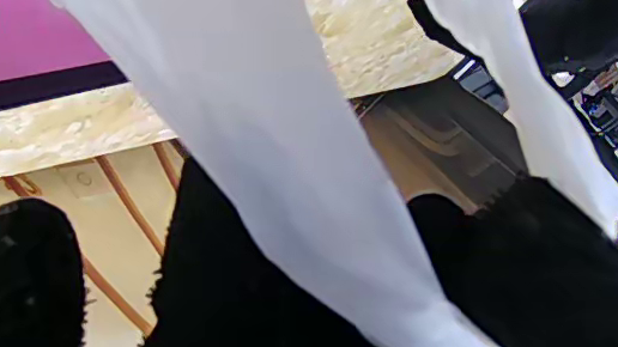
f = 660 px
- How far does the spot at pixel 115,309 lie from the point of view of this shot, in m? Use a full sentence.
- The z-distance from the camera to the spot at pixel 115,309 is 0.554 m.
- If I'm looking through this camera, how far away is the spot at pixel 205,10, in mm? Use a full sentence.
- Relative to the camera, the spot at pixel 205,10 sits at a depth of 90 mm.
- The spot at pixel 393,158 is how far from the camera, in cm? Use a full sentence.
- The spot at pixel 393,158 has a depth from the camera of 88.3 cm.
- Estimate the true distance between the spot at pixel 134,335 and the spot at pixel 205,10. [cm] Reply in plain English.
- Straight-line distance, the spot at pixel 134,335 to the spot at pixel 205,10: 50.2 cm.
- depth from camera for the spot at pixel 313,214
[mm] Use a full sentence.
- Seen from the camera, the spot at pixel 313,214 lies at a depth of 89 mm.
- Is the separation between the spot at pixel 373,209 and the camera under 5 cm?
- No
